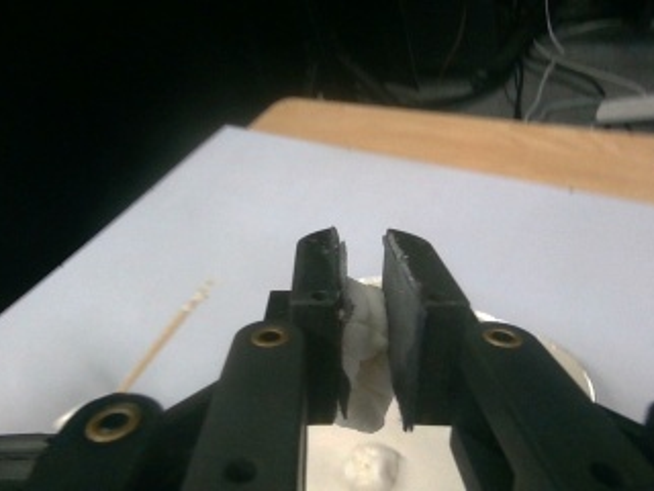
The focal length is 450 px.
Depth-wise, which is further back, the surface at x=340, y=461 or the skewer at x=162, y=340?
skewer at x=162, y=340

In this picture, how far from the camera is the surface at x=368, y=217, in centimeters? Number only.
35.6

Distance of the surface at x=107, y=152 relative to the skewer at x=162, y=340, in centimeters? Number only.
64.4

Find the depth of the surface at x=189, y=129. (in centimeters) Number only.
99.2

